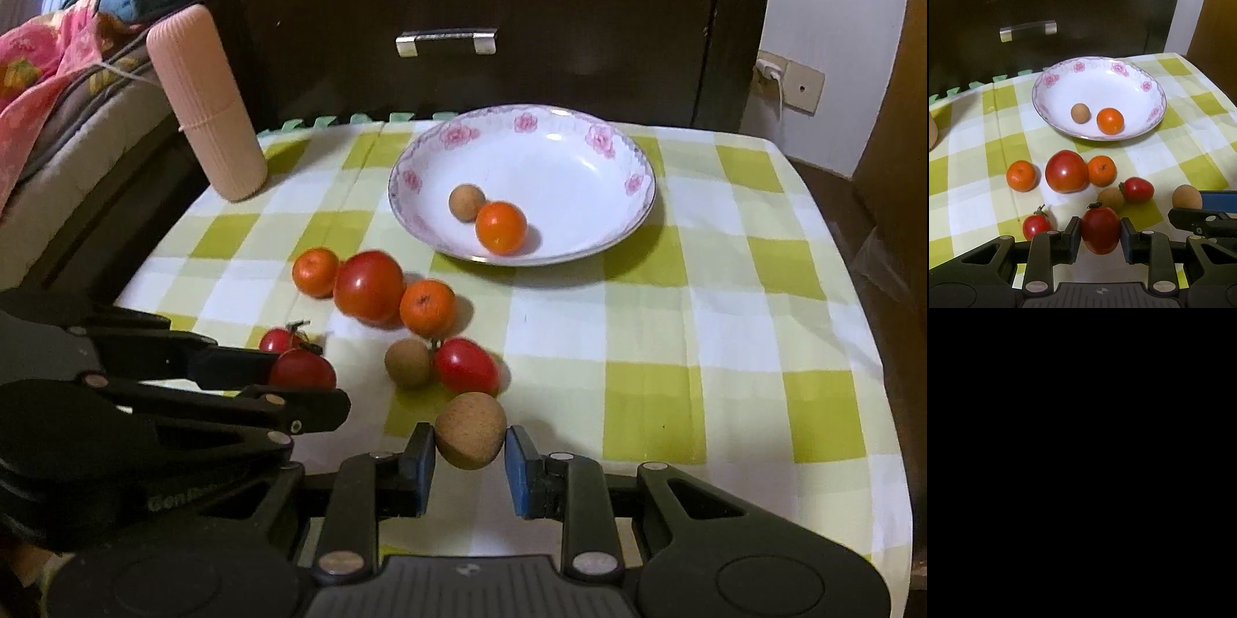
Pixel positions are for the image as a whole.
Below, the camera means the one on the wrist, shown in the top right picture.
Prompt: narrower than 6 centimetres, the longan @ column 1080, row 112?
[A] Yes
[B] No
Response: A

